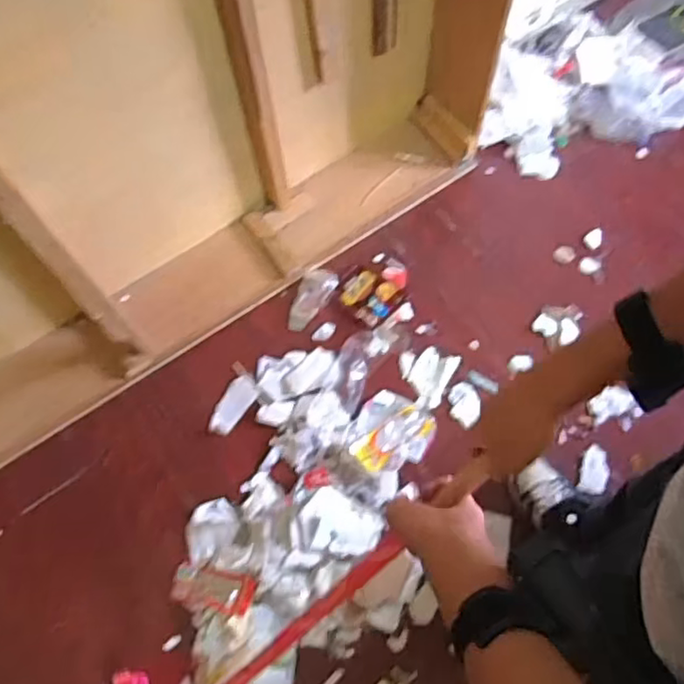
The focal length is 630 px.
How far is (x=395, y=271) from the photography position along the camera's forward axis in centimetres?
152.5

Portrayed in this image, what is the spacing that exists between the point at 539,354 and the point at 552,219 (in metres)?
0.373

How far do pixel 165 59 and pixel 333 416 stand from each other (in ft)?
2.575

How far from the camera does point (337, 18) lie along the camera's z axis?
49.87 inches

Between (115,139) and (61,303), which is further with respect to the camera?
(61,303)

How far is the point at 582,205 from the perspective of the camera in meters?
1.604

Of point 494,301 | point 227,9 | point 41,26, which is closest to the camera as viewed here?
point 41,26

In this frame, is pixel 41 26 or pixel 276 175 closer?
pixel 41 26

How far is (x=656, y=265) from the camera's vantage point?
1.519 metres

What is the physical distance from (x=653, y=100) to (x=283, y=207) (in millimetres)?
1034

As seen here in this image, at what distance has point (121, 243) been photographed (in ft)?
4.499

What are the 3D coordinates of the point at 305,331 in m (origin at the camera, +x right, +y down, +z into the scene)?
(-0.084, -0.025, 1.478)

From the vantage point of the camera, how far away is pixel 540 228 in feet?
5.191

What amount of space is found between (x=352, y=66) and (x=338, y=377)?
0.685m

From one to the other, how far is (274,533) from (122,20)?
98.1 cm

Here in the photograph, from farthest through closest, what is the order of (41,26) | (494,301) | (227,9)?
(494,301)
(227,9)
(41,26)

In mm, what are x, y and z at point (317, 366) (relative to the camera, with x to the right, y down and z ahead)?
(-55, 55, 1446)

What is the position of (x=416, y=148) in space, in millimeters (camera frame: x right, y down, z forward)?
(189, -489, 1602)

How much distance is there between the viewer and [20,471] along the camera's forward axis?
1.381 metres

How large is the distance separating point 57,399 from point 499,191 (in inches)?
46.21

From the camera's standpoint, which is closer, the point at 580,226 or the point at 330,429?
the point at 330,429

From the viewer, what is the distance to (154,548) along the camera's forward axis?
1316 mm

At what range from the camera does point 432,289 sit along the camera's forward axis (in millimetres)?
1522
